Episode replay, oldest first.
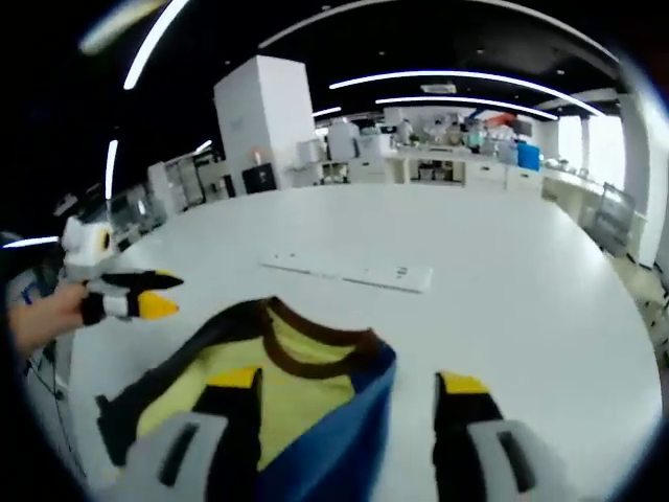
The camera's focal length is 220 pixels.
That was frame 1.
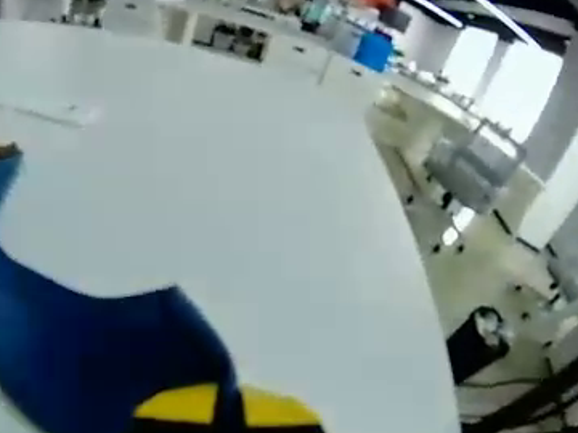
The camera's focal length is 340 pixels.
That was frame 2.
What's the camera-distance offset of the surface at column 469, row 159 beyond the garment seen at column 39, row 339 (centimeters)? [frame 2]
214 centimeters.
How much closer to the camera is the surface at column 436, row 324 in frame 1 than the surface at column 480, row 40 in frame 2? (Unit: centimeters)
445 centimeters.
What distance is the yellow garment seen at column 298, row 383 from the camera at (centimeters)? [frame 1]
18 centimeters.
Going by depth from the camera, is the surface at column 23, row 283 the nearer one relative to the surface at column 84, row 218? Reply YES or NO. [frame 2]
YES.
